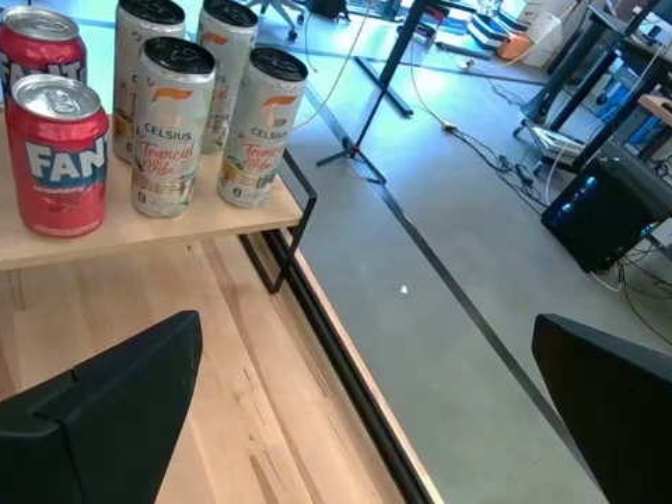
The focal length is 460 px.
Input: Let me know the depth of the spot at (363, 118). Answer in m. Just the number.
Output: 2.98
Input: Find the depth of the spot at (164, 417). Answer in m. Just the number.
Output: 0.09
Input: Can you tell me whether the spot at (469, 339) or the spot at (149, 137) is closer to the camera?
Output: spot at (149, 137)
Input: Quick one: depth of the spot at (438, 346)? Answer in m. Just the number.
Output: 1.85
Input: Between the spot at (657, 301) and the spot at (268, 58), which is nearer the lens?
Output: spot at (268, 58)
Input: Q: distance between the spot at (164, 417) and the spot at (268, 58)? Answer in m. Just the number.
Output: 0.37
